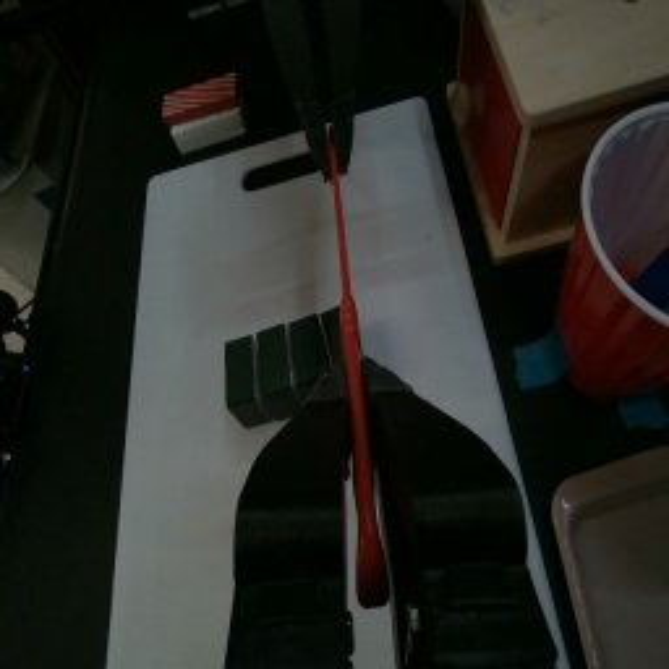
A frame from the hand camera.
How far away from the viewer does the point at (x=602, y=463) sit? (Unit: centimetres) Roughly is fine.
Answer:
Seen from the camera, the point at (x=602, y=463) lies at a depth of 25 cm.
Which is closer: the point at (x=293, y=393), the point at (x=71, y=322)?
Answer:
Of the point at (x=293, y=393) and the point at (x=71, y=322), the camera is closer to the point at (x=293, y=393).
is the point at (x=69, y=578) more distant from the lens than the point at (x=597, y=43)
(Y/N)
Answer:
Y.
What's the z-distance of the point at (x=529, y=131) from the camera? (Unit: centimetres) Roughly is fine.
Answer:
In camera coordinates, the point at (x=529, y=131) has a depth of 23 cm.
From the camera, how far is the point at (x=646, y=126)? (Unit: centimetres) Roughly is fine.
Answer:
The z-distance from the camera to the point at (x=646, y=126) is 20 cm.
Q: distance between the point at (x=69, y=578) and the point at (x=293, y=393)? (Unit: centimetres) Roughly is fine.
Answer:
The direct distance between the point at (x=69, y=578) and the point at (x=293, y=393) works out to 19 cm.
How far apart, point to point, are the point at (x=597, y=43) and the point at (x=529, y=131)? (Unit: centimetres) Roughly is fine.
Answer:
Measured in 3D, the distance from the point at (x=597, y=43) to the point at (x=529, y=131) is 6 cm.
